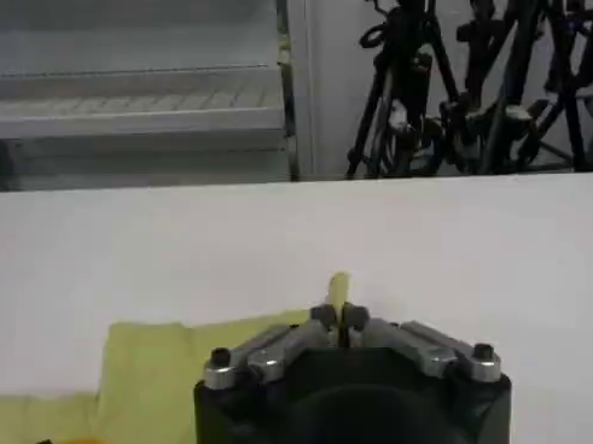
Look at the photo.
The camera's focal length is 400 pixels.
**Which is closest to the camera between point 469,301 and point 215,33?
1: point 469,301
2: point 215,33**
1: point 469,301

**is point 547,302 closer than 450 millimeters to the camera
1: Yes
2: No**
1: Yes

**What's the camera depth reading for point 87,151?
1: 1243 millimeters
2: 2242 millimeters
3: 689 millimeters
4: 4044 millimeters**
1: 1243 millimeters

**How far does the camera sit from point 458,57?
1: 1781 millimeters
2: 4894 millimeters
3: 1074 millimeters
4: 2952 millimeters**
3: 1074 millimeters

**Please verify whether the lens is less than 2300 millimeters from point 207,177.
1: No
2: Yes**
2: Yes

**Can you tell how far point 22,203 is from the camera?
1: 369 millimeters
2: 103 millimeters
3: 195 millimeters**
1: 369 millimeters

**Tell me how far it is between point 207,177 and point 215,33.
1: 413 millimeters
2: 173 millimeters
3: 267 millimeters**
1: 413 millimeters

